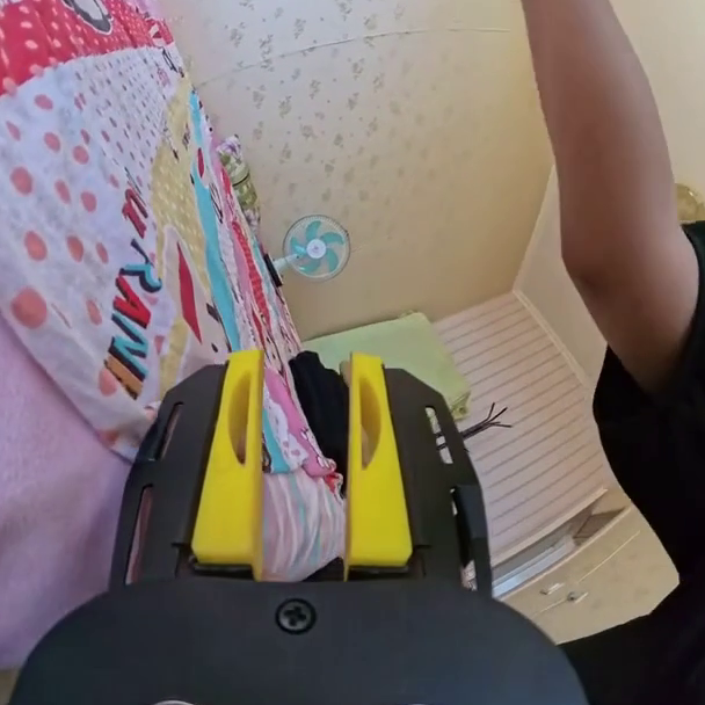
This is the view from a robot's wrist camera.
[request] Please report the distance between the lens and point (262, 189). Answer in a sentence.
[reply] It's about 1.56 meters away.
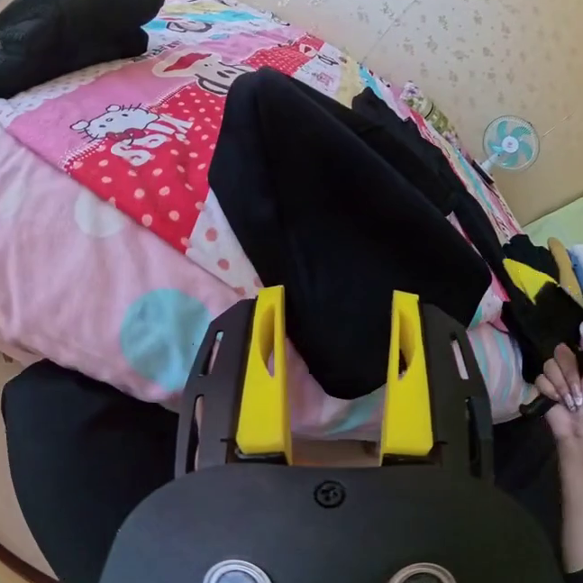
[request] Please report the distance between the lens and point (478, 125). Answer in a sentence.
[reply] It's about 1.12 meters away.
